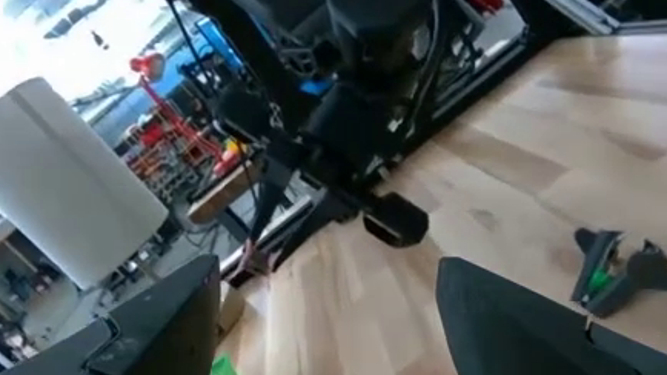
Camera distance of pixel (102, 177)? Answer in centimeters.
60.9 cm.

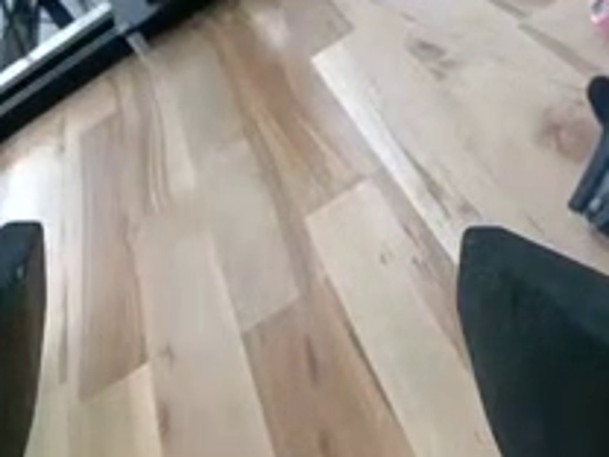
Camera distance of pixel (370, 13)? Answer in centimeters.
56.5 cm.

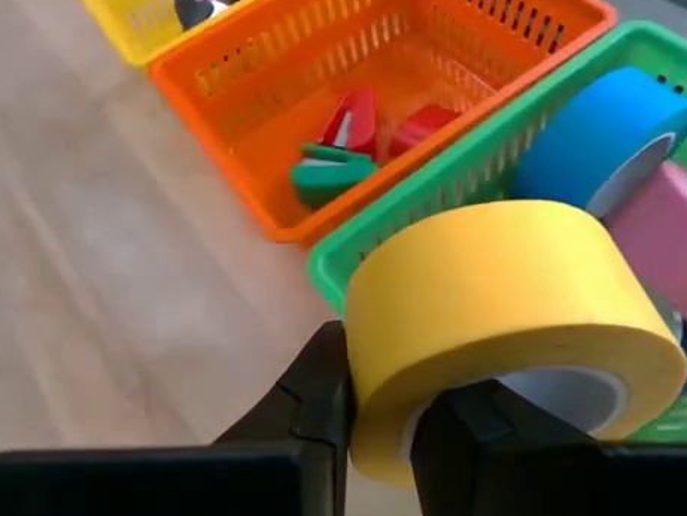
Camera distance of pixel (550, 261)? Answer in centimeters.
6.9 cm.

